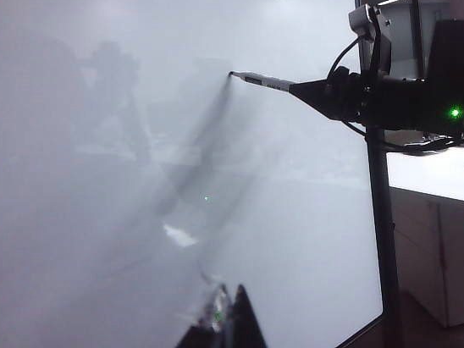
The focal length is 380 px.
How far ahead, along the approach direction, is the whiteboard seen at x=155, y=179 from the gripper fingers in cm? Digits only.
32.3
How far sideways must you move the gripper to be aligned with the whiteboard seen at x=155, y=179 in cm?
left 12.9
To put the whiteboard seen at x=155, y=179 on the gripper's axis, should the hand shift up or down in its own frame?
down
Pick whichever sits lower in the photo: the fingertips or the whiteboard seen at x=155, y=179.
the fingertips
